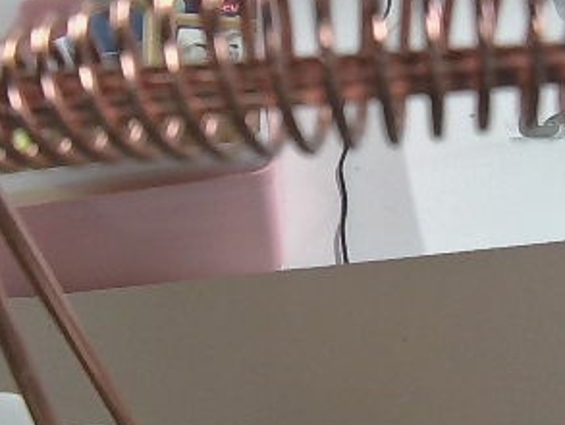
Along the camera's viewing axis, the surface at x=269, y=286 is 0.52 meters out.
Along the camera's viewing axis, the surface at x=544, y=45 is 0.09 meters out.
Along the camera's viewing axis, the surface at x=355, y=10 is 0.95 meters out.
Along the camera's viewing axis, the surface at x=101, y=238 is 0.64 meters out.
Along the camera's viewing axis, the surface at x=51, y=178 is 0.61 meters out.
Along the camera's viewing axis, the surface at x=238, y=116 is 0.09 meters out.
